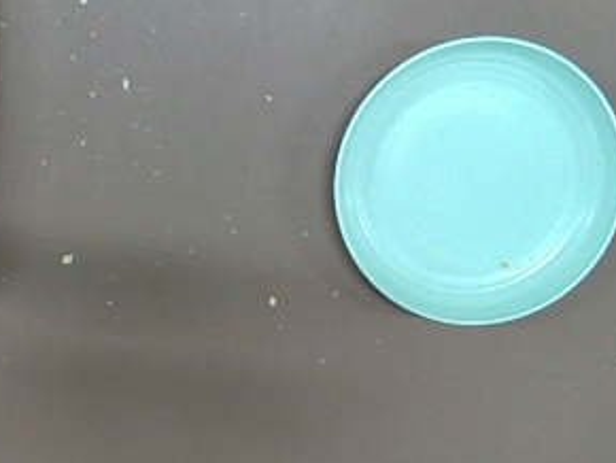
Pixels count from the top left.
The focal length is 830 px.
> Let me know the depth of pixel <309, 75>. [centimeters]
About 57.3 centimeters
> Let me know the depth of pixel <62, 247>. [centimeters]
About 57.5 centimeters
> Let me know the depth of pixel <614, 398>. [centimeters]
About 64.7 centimeters
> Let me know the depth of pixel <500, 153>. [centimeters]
About 59.0 centimeters
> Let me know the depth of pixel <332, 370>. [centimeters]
About 61.7 centimeters
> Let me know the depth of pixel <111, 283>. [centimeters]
About 58.4 centimeters
